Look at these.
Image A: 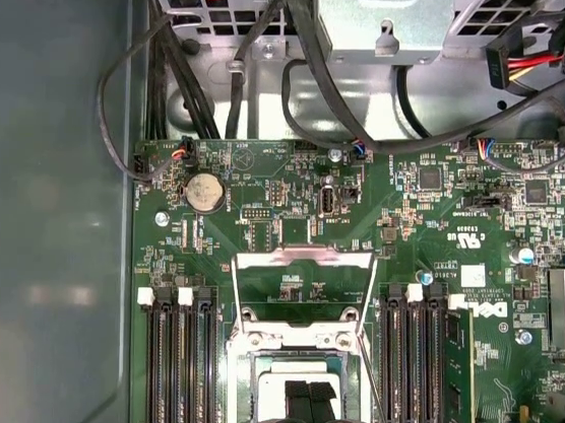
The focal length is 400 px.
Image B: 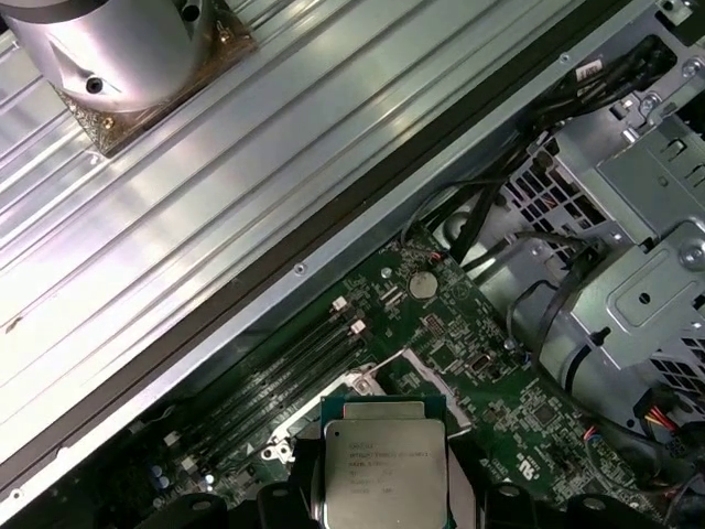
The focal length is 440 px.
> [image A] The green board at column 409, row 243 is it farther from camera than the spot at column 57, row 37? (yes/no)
yes
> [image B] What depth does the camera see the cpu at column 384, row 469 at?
14.2 cm
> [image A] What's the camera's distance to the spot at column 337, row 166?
22.2 cm
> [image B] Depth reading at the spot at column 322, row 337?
30.9 cm
